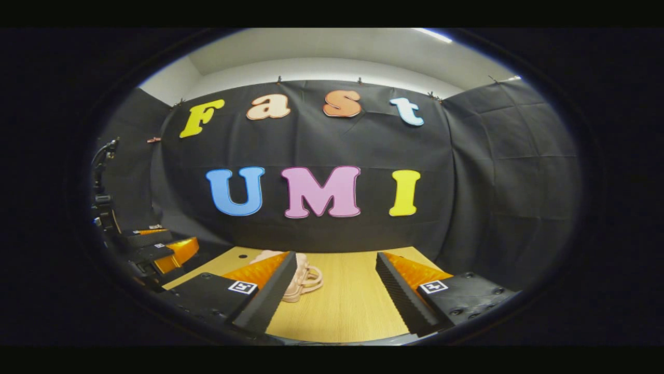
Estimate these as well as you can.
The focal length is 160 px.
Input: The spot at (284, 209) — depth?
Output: 729 millimetres.
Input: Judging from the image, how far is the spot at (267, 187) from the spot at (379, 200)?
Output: 540 millimetres.
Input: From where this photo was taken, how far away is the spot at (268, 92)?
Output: 579 millimetres.
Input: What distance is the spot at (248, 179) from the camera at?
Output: 672 millimetres.
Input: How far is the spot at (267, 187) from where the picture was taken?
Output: 693 millimetres.
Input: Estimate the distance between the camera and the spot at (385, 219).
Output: 767 millimetres.
